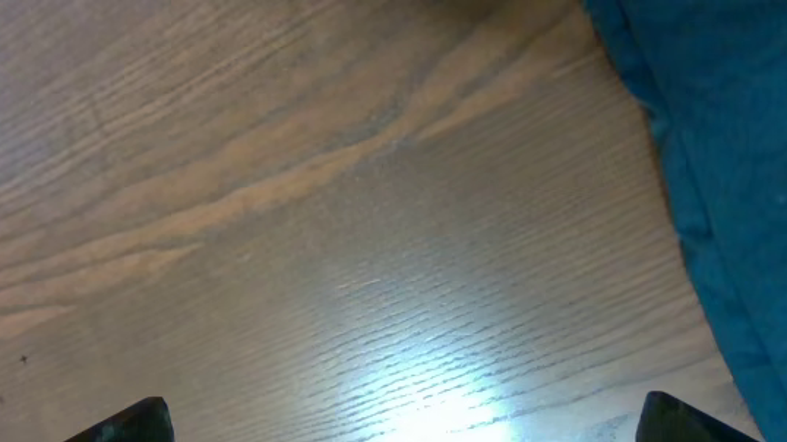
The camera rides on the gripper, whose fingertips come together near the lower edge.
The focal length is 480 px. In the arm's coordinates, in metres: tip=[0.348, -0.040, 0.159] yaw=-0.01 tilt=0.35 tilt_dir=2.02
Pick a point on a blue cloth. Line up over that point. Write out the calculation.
Blue cloth: at (745, 70)
Spot straight below the gripper: (452, 289)
Offset right in the picture ≈ 0.132 m
Offset up in the picture ≈ 0.107 m
Picture right, in the arm's axes = (cos(yaw), sin(yaw)) = (cos(-0.01), sin(-0.01)) = (1.000, -0.010)
Picture up, in the arm's axes = (-sin(yaw), cos(yaw)) = (0.010, 1.000)
Move = offset right · picture right + offset up · picture up = 0.132 · (1.000, -0.010) + 0.107 · (0.010, 1.000) = (0.133, 0.106) m
New position = tip + move = (0.348, -0.040) + (0.133, 0.106) = (0.481, 0.066) m
Length of the move = √(0.133² + 0.106²) = 0.170 m
Already lined up (within 0.02 m)? 0.170 ≥ 0.02, so no
